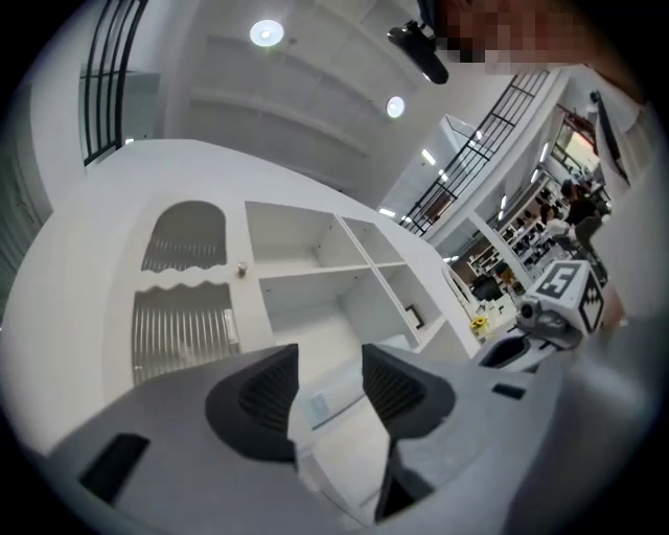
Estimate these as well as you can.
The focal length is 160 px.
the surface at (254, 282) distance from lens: 12in
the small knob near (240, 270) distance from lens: 12in
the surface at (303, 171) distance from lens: 185in
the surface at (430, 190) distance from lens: 161in
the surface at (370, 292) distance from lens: 22in
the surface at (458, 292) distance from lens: 61in
